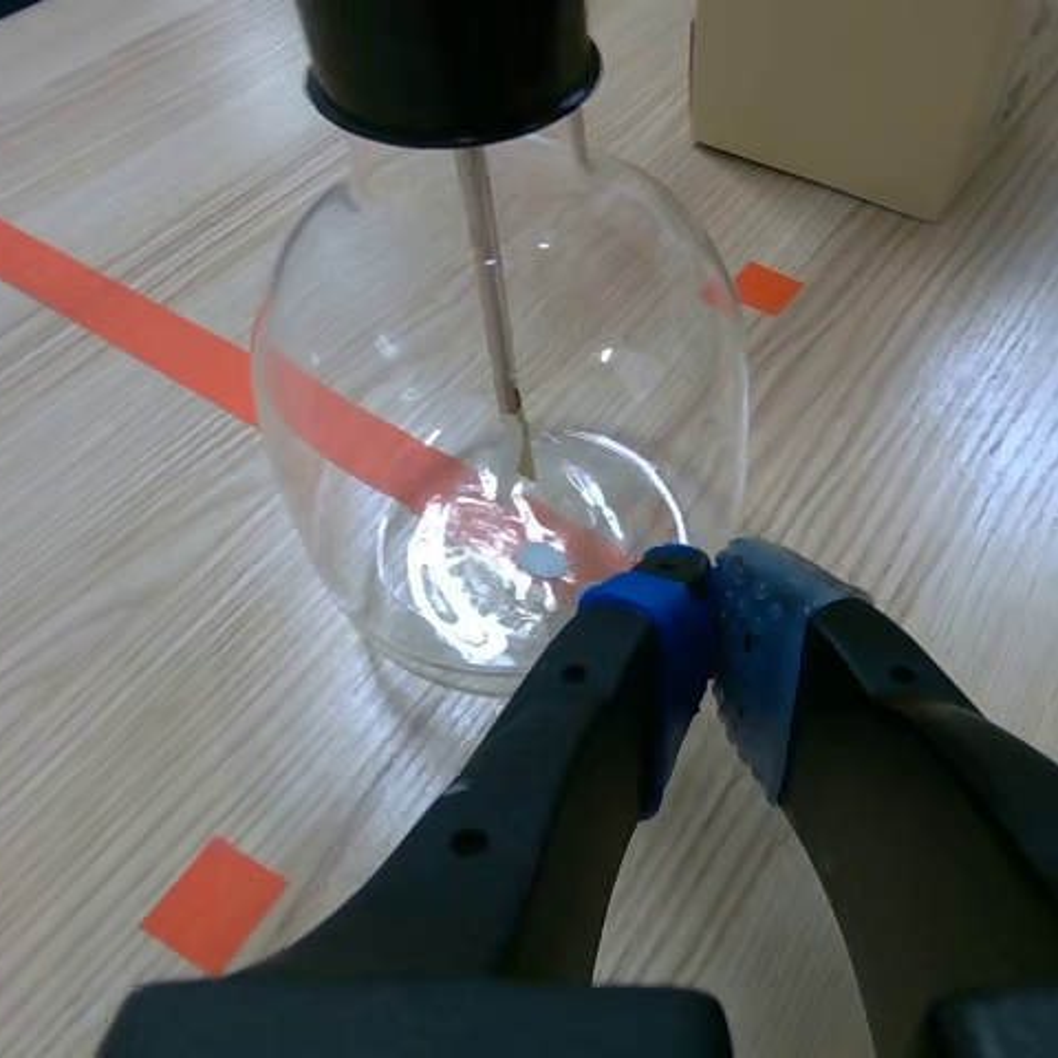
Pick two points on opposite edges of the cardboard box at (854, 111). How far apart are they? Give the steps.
Real size ≈ 11.3 cm
Edge pixels: (688, 111), (1023, 111)
Size in pixels = 1023 − 688 = 335 px
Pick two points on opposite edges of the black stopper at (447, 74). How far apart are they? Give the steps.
Real size ≈ 3.7 cm
Edge pixels: (307, 74), (598, 74)
Size in pixels = 598 − 307 = 291 px
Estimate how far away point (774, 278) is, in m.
0.26
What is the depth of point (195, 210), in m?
0.29
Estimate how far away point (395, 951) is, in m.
0.06
